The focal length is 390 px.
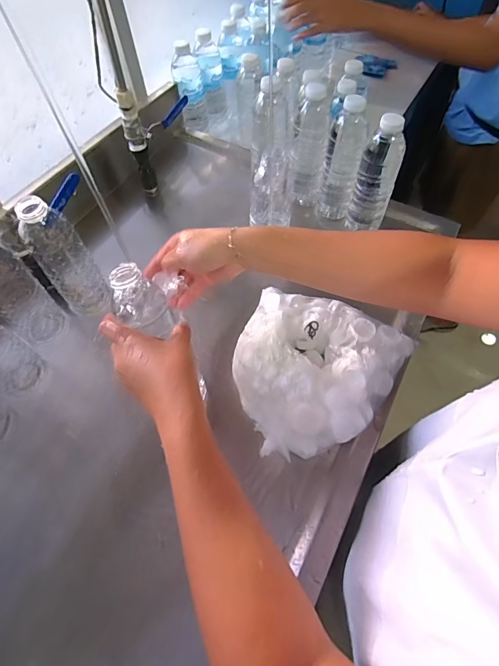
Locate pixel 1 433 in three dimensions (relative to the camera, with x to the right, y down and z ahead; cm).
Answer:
(-31.7, 11.8, 54.1)

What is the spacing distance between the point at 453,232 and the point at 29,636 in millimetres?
779

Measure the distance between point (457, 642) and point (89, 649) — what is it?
37.8cm

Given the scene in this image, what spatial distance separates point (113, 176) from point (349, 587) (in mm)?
758

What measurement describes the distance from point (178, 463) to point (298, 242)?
236 millimetres

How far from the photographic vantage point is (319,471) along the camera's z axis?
50.4 centimetres

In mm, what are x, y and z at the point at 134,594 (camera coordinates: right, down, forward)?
(-122, 272, 479)

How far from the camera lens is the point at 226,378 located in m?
0.565

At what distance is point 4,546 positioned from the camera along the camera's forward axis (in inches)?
19.67

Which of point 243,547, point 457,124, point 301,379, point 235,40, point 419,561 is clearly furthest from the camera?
point 457,124

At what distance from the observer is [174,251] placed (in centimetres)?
41.9

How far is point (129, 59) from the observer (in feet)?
2.128

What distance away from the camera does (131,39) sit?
629 millimetres

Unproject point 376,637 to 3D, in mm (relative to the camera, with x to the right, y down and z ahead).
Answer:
(90, 206, 309)

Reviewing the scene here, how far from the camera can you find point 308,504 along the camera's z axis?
0.491 metres

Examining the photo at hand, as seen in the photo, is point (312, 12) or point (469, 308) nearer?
point (469, 308)

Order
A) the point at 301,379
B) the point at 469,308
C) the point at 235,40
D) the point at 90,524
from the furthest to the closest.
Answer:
the point at 235,40 > the point at 90,524 > the point at 301,379 > the point at 469,308

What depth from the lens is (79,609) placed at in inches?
18.46

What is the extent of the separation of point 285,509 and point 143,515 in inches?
6.78

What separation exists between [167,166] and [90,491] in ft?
1.958

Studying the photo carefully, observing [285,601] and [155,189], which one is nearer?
[285,601]

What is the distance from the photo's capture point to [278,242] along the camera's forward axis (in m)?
0.399
